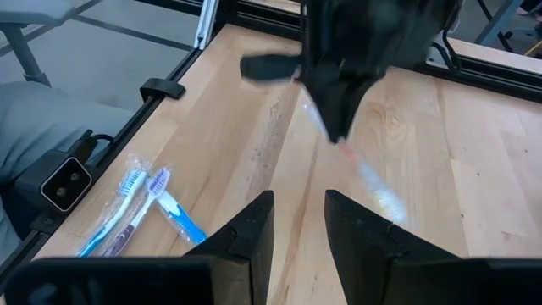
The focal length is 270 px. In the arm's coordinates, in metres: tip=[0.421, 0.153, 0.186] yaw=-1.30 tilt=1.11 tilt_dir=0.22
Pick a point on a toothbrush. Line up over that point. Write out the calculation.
Toothbrush: at (134, 180)
Where the gripper would land: below the picture
Gap right in the picture: about -0.141 m
Gap up in the picture: about 0.112 m
Picture right, in the arm's axes = (cos(yaw), sin(yaw)) = (cos(-1.30), sin(-1.30)) = (0.267, -0.964)
Picture up, in the arm's axes = (-sin(yaw), cos(yaw)) = (0.964, 0.267)
Move = gap right * picture right + gap up * picture up = -0.141 * (0.267, -0.964) + 0.112 * (0.964, 0.267) = (0.070, 0.166) m
New position = tip + move = (0.421, 0.153) + (0.070, 0.166) = (0.491, 0.319) m
Length of the move = sqrt(0.070^2 + 0.166^2) = 0.180 m
Lined up already (within 0.02 m)? 0.180 >= 0.02, so no
